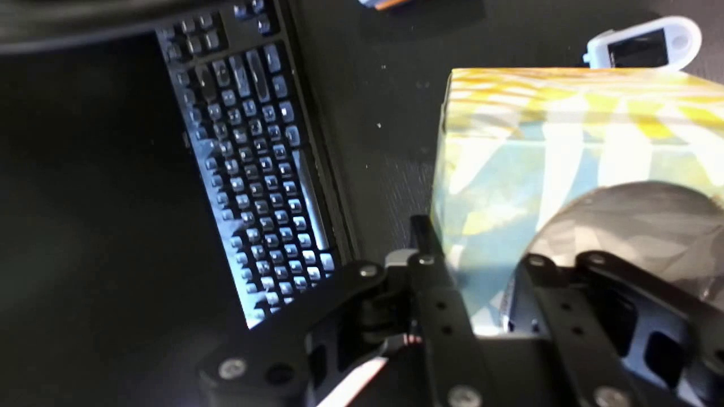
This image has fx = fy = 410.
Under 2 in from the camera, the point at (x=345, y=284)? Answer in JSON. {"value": false}
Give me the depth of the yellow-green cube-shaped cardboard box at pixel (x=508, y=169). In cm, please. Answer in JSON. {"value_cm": 12.4}
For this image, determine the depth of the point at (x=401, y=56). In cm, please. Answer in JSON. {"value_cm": 36.7}
